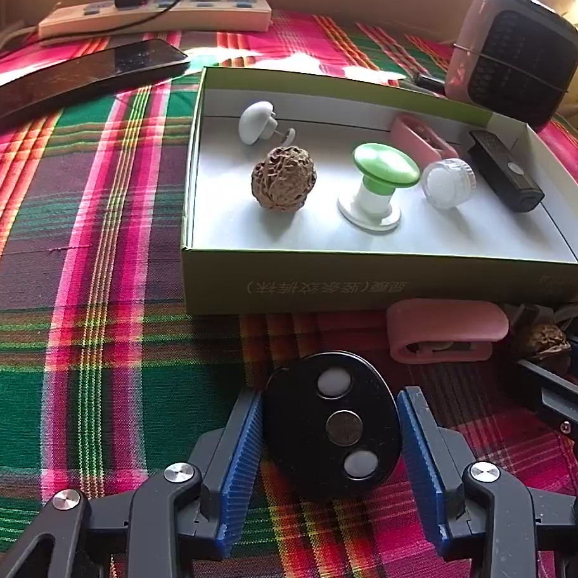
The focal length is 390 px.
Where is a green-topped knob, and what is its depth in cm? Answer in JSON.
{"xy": [387, 169], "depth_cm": 16.7}
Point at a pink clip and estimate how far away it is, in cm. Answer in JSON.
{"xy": [423, 329], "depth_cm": 13.5}
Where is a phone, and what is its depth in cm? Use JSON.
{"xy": [127, 66], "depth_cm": 22.1}
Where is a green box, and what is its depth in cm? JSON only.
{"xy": [250, 258], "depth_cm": 11.7}
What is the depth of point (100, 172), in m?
0.172
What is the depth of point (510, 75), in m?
0.277
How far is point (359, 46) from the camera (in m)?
0.377
